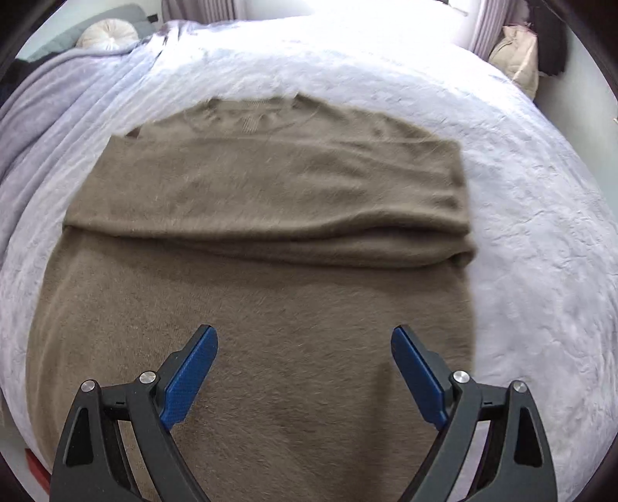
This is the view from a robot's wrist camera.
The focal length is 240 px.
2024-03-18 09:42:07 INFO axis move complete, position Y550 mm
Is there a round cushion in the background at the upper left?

Yes, there is a pale round cushion there.

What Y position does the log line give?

Y550 mm

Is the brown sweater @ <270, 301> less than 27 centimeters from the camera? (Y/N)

Y

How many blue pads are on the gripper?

There are two blue pads.

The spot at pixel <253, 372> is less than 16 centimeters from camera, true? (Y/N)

Y

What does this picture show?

A partly folded brown sweater lies on a pale, fuzzy bed cover, with two black gripper fingers with blue pads reaching in from the bottom.

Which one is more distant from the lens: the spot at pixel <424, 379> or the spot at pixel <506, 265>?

the spot at pixel <506, 265>

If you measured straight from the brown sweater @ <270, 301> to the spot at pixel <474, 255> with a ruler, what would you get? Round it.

15 centimeters

